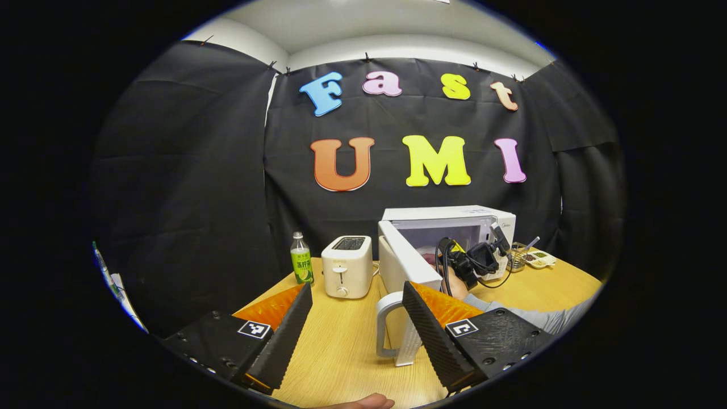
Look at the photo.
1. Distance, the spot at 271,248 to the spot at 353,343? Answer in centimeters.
It's about 81.1 cm.
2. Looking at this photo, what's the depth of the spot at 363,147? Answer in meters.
Estimated at 0.881 m.
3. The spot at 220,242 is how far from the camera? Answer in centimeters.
About 64.7 cm from the camera.
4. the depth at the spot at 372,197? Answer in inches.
That's 35.0 in.
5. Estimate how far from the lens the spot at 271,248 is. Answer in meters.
I'd say 0.922 m.
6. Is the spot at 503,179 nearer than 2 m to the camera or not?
Yes
